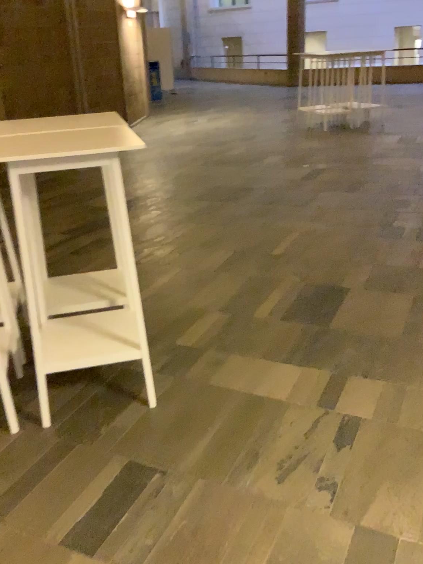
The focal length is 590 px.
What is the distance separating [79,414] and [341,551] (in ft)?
4.18

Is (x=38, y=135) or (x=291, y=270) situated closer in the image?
(x=38, y=135)

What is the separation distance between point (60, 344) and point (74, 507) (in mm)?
768

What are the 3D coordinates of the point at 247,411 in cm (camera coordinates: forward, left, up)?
(259, -16, -56)

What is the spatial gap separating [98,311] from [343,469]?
1393mm

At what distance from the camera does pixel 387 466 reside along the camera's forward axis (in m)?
2.22

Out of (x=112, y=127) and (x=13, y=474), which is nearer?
(x=13, y=474)

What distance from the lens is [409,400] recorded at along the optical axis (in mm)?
2587

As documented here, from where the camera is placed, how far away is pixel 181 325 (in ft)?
11.1

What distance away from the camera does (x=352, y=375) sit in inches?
111

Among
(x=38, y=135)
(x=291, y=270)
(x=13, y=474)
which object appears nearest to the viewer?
(x=13, y=474)

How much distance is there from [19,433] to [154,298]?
56.4 inches

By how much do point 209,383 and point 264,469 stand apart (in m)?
0.65

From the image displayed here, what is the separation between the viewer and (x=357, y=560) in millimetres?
1833

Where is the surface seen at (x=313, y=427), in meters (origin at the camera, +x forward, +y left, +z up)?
(2.45, -0.42, -0.60)

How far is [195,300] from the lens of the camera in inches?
145

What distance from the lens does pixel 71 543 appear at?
1940 millimetres

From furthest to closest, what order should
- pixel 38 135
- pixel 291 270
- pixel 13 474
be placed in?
pixel 291 270, pixel 38 135, pixel 13 474

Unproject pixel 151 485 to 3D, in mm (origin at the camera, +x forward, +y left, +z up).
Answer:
(2178, 223, -752)

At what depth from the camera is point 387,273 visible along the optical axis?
3.97 metres

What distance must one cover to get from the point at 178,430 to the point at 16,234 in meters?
1.12

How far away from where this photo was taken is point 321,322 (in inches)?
131
